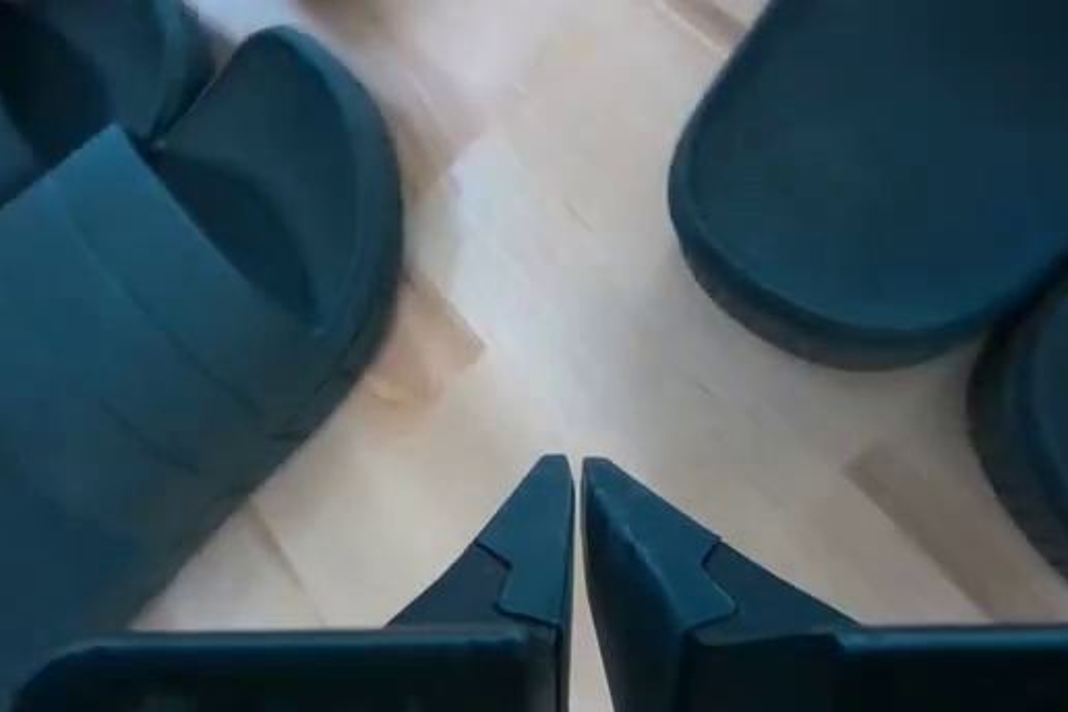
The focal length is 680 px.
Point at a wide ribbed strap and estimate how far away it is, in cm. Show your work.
Pixel: (131, 431)
Edges: (5, 450), (223, 263)
Size in pixels = sqrt((223 - 5)**2 + (450 - 263)**2) = 287 px
True size ~ 7.1 cm
Depth = focal length * true size / size in pixels = 680 * 7.1 / 287 = 16.8 cm
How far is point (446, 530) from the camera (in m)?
0.183
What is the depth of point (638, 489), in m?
0.091
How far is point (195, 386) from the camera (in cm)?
16.5
